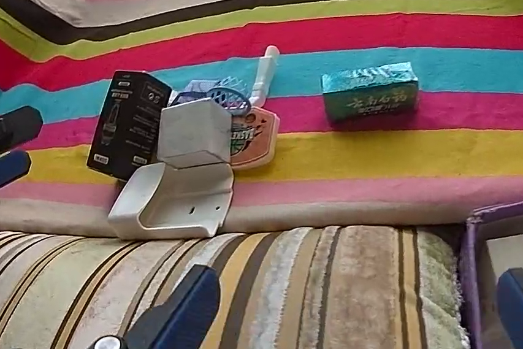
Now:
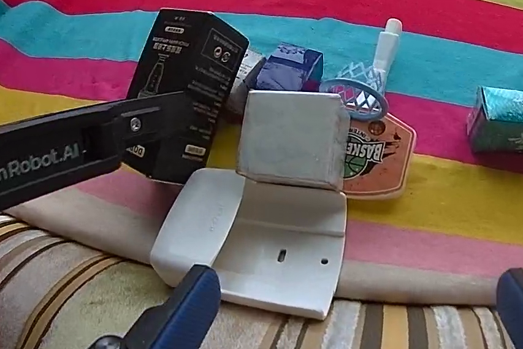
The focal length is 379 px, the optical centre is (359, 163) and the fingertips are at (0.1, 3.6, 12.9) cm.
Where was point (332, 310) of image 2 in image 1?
[217, 234]
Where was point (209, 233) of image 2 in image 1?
[140, 199]
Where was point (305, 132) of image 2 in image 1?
[193, 125]
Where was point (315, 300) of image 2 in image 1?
[204, 226]
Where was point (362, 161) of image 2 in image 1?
[241, 141]
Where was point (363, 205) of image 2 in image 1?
[246, 171]
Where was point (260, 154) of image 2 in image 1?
[169, 144]
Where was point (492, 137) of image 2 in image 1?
[335, 107]
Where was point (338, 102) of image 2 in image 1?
[212, 103]
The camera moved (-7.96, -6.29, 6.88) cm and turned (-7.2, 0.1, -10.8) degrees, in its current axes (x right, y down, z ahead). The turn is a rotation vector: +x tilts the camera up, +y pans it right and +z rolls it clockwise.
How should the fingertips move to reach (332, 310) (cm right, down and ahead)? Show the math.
Same point in image 1: (217, 234)
Lens distortion: small
Corrected for the turn = (217, 234) rotated by (7.2, -0.1, 10.8) degrees = (212, 158)
Disparity in y = 158 − 310 = -152 px
Pixels from centre = 158 − 163 = -5 px
Depth = (focal length × move down − pixels from centre × move ahead) ÷ disparity = (379 × (-6.29) − (-5) × 6.88) ÷ (-152) = (-2383.91 − (-34.4)) ÷ (-152) = -2349.51 ÷ (-152) = 15.5 cm
Right of the camera ≈ -1.2 cm
Down from the camera ≈ 6.3 cm
From the fingertips = (right, down, depth) − fingertips = (-1.2, 6.3, 15.5) − (0.1, 3.6, 12.9) = (-1.3, 2.7, 2.6) cm
Between the fingers? no
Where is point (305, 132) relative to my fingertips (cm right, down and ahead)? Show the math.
Same point in image 1: (193, 125)
Lens distortion: too large to triangulate
Depth ≈ 16.2 cm
Right of the camera = (x − centre x) × depth ÷ focal length = (305 − 359) × 16.2 ÷ 379 = -2.3 cm
Down from the camera = (y − centre y) × depth ÷ focal length = (132 − 163) × 16.2 ÷ 379 = -1.3 cm
From the fingertips = (right, down, depth) − fingertips = (-2.3, -1.3, 16.2) − (0.1, 3.6, 12.9) = (-2.4, -4.9, 3.3) cm
Between the fingers? no
